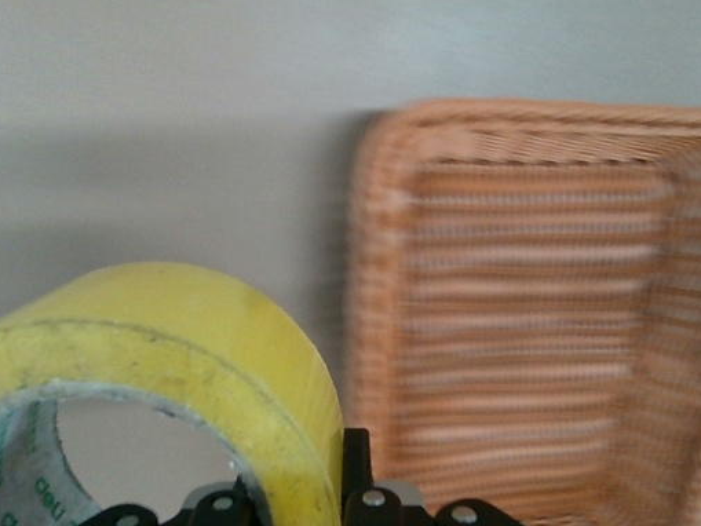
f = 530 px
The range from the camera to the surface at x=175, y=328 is 10.9 centimeters.
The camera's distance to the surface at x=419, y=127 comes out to 26.5 centimeters.
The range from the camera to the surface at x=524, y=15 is 29.4 centimeters.
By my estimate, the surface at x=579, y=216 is 33.2 centimeters from the camera.
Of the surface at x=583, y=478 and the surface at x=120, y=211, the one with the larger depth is the surface at x=583, y=478.
